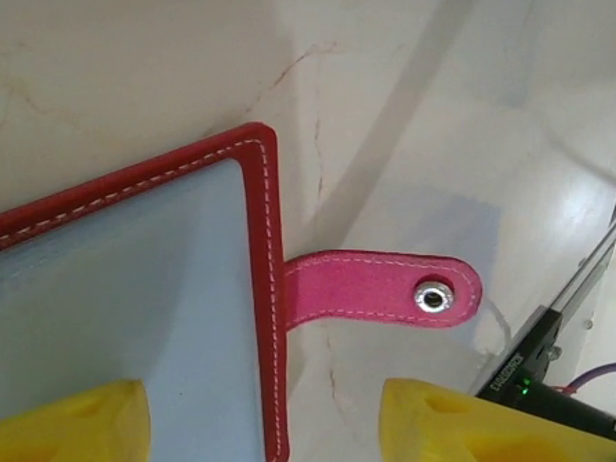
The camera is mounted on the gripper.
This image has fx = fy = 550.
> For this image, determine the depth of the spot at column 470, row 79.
~0.189 meters
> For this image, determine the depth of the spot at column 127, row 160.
~0.091 meters
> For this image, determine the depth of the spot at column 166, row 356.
~0.103 meters
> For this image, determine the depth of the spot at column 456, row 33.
~0.170 meters
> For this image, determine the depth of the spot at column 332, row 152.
~0.139 meters
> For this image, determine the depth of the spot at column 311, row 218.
~0.142 meters
